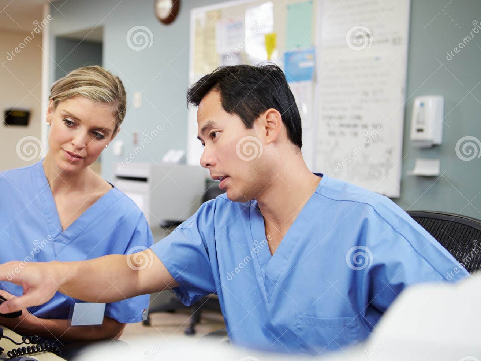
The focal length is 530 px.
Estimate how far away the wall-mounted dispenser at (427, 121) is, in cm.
268.6
